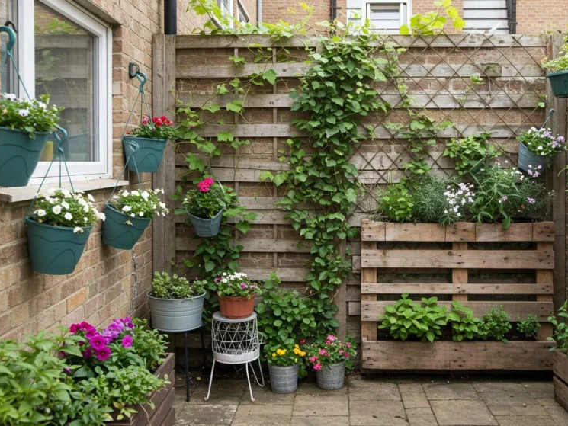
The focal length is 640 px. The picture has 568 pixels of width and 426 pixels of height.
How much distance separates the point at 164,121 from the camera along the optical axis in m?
4.13

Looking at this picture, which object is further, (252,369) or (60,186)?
(252,369)

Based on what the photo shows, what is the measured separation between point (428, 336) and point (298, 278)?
3.41 ft

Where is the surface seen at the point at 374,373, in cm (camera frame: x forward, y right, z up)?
(473, 68, -120)

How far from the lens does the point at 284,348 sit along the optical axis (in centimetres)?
452

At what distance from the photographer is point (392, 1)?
10.4 meters

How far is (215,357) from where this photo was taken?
4425 millimetres

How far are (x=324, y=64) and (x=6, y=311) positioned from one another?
9.25 feet

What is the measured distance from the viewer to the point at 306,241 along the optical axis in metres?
4.77

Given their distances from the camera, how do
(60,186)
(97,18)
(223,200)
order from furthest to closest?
(223,200) → (97,18) → (60,186)

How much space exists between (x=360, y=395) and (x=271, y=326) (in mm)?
815

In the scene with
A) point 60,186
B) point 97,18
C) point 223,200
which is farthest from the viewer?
point 223,200

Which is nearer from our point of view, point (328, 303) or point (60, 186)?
point (60, 186)

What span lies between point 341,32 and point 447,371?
2.63 m

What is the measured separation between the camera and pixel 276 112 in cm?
475

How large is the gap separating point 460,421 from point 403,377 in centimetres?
87

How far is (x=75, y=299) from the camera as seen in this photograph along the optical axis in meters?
3.39

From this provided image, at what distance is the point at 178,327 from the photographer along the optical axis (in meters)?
4.24

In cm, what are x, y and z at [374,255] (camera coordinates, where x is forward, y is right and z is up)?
(463, 66, -31)

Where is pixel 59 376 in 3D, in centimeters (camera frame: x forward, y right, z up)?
(233, -80, -58)

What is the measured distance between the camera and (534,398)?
419 cm

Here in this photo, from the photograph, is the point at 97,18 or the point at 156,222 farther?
the point at 156,222

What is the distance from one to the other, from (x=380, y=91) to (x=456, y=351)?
198cm
